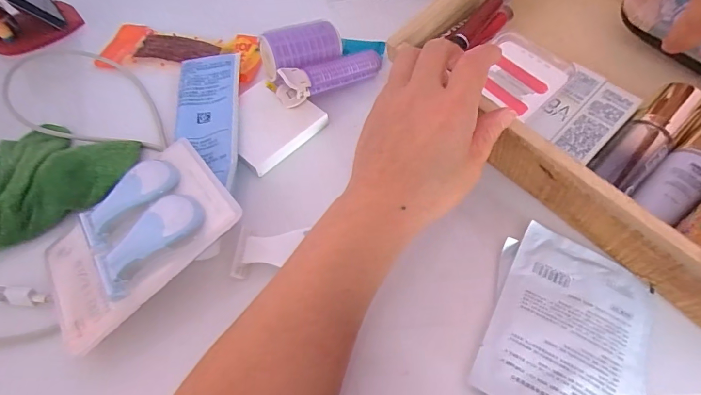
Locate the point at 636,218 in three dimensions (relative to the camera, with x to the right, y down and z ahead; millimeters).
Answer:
(175, 13, 239)

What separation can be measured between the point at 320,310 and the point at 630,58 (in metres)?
0.35

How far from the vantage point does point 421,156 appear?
0.741 feet

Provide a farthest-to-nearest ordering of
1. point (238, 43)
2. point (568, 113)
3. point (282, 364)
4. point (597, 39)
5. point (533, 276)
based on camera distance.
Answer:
point (238, 43) → point (597, 39) → point (568, 113) → point (533, 276) → point (282, 364)

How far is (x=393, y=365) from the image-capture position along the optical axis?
0.26 meters

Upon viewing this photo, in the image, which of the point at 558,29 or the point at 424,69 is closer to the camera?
the point at 424,69

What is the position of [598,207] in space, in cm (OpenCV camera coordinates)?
(16.5, 0.7, 25.9)

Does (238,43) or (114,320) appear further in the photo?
(238,43)

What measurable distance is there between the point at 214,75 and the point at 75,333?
9.29 inches

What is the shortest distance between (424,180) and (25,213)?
293 mm

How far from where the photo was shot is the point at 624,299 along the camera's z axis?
269mm

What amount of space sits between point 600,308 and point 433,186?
0.493 feet

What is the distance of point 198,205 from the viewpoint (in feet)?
0.88

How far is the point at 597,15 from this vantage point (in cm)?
36.9

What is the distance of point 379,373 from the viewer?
0.25 m

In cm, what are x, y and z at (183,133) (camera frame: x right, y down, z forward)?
(-14.1, -5.4, 33.1)

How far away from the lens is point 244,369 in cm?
20.1

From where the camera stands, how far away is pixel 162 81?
1.297ft

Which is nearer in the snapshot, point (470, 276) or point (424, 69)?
point (424, 69)

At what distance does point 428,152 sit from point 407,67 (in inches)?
2.59

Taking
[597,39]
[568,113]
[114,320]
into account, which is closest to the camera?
[114,320]

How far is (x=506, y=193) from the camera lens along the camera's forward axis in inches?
12.47
